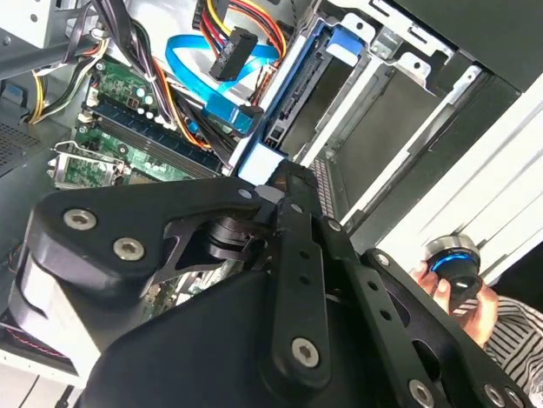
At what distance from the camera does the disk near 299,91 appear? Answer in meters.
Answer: It's roughly 0.190 m from the lens.
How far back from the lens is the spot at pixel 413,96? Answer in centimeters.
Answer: Close to 24.7 cm.
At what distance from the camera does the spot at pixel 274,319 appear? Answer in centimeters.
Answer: It's 6.7 cm away.
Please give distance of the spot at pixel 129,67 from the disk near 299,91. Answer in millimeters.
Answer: They're about 217 mm apart.
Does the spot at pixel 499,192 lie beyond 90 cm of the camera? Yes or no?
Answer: no
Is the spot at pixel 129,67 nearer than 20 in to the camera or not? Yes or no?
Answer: yes
